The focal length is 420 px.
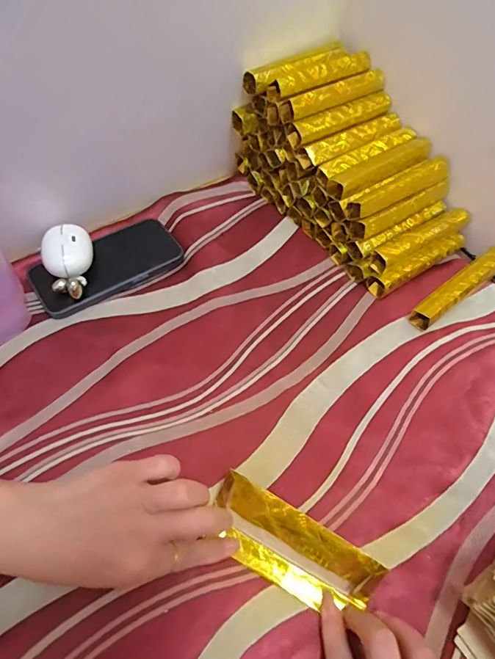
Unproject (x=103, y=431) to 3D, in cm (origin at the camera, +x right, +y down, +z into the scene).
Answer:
(-11.8, 8.3, 34.1)

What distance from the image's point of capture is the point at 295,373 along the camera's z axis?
383 millimetres

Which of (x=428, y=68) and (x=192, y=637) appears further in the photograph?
(x=428, y=68)

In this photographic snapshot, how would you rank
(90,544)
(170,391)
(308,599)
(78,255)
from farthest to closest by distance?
(78,255) > (170,391) > (308,599) > (90,544)

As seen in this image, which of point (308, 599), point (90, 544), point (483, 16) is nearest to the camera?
point (90, 544)

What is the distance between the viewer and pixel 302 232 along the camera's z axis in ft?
1.608

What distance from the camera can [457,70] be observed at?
1.568 ft

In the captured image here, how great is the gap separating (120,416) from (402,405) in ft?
0.804

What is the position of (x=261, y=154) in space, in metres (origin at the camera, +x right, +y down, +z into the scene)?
(0.017, -0.203, 0.486)

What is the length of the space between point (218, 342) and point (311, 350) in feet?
0.290

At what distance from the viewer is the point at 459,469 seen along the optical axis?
0.339 meters

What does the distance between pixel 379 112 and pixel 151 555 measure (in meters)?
0.480

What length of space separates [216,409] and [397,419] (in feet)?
0.515

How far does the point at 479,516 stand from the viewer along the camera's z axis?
0.323 m

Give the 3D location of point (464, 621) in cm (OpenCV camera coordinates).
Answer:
(14.2, 19.1, 27.5)

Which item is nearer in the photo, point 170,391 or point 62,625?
point 62,625

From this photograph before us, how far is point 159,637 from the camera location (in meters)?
0.268

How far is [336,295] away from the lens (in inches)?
17.37

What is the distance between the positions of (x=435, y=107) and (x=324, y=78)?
0.153 m

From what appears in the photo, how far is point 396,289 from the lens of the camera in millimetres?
446

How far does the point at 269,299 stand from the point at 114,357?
6.36 inches

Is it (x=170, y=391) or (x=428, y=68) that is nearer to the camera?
(x=170, y=391)

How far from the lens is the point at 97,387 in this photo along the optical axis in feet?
1.191
